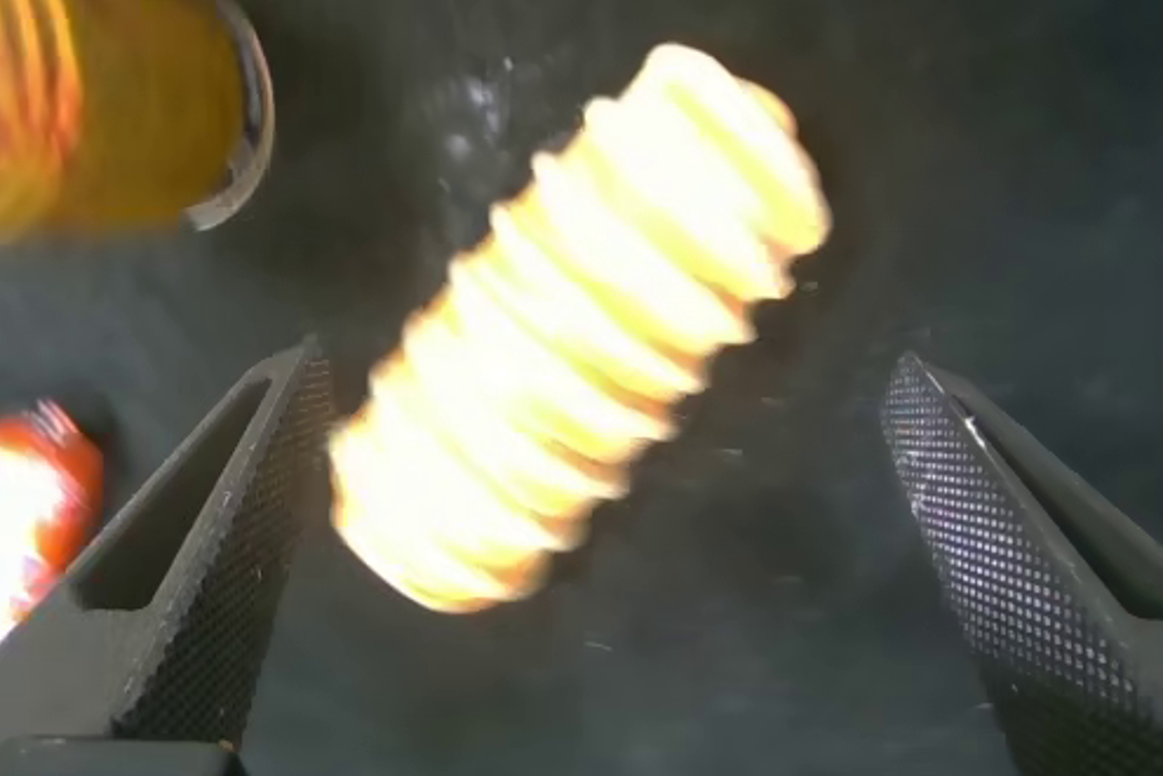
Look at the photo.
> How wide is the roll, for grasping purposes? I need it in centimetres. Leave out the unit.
6.0
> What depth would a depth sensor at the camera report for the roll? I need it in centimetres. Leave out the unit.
16.3
